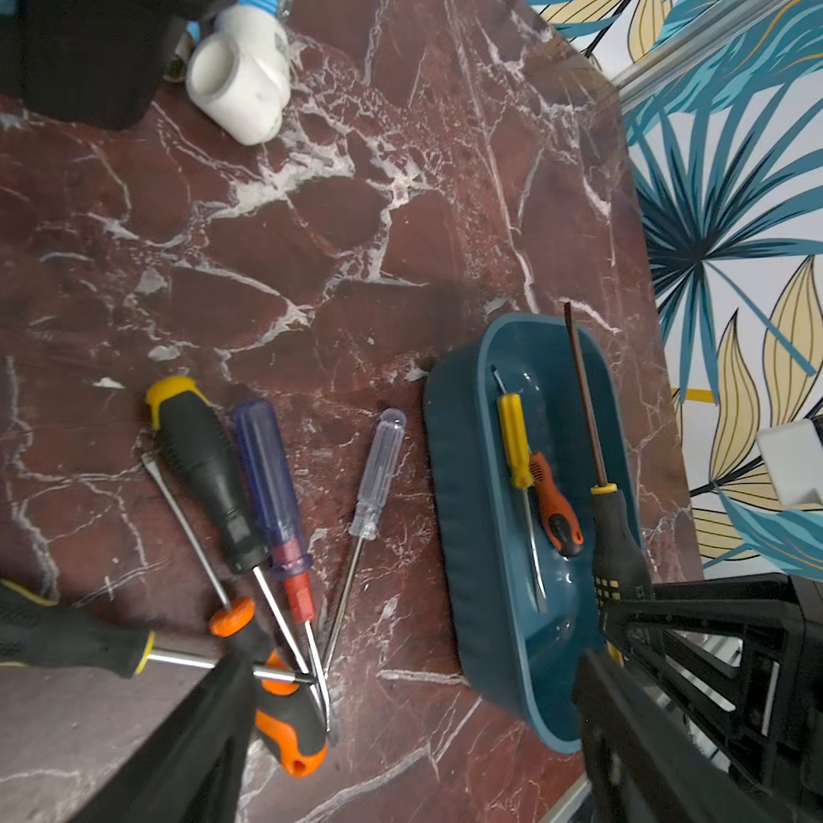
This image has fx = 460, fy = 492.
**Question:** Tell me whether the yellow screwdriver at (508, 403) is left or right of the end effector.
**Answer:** right

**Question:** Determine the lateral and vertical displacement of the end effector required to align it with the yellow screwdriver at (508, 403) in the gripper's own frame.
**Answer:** 0.072 metres to the right; 0.067 metres down

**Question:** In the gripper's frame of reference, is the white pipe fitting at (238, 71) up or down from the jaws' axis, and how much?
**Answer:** 0.122 metres up

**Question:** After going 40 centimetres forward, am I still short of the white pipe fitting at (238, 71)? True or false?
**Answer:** false

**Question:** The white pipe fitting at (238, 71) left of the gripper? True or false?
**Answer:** true

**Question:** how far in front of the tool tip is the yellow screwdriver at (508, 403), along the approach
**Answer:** about 0.253 metres

